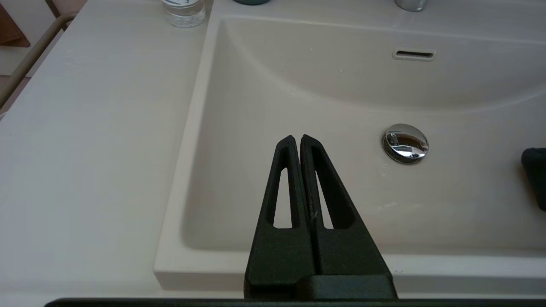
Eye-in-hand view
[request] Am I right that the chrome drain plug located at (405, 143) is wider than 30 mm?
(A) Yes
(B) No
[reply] A
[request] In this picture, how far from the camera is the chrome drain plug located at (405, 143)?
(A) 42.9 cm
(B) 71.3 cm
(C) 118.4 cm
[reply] A
